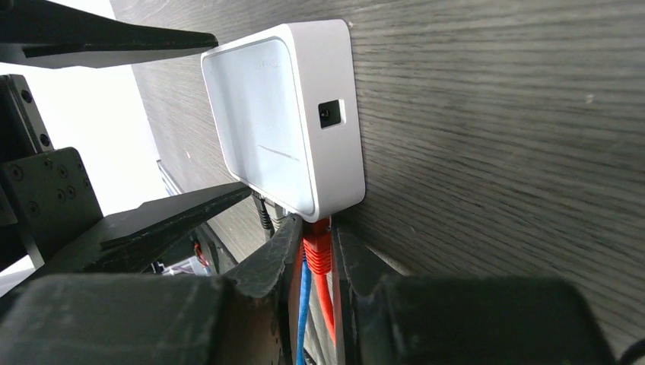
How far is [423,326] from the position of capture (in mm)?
31

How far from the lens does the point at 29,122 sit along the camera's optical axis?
15.0 cm

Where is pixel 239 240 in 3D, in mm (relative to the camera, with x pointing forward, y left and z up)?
(330, 85, -57)

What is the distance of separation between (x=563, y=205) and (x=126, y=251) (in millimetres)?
147

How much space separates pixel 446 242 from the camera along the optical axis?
0.332 ft

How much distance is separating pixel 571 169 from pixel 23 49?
16.5 cm

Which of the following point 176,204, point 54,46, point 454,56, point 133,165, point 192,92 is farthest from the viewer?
point 133,165

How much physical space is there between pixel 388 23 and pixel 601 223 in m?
0.07

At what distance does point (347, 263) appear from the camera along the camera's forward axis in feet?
0.29

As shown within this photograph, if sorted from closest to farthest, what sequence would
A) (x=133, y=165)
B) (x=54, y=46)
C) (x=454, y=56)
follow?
(x=454, y=56), (x=54, y=46), (x=133, y=165)

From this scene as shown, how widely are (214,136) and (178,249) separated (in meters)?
0.29

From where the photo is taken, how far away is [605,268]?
2.64 inches

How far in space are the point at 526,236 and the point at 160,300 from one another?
0.08 meters

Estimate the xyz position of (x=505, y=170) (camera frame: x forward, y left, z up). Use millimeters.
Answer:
(78, -43, 3)

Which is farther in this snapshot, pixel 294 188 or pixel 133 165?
pixel 133 165

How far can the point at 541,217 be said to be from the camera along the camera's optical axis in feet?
0.24

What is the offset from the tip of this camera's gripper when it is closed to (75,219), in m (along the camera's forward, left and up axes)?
(0.004, 0.114, 0.000)

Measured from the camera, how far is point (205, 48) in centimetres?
15.6

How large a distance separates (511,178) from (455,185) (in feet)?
0.05

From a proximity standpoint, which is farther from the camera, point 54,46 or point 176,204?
point 176,204

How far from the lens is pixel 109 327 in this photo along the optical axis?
0.102 feet

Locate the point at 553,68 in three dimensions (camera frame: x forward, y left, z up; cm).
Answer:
(6.3, -4.5, 2.2)

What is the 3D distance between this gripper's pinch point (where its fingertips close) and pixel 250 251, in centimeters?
17.7

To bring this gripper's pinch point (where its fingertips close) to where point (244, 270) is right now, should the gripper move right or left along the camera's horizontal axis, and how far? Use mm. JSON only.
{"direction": "left", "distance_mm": 17}

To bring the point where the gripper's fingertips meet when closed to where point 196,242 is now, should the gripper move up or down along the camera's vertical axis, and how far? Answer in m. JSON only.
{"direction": "down", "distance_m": 0.075}

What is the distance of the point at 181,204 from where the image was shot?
16.1 centimetres

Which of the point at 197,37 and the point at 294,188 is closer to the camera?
the point at 294,188
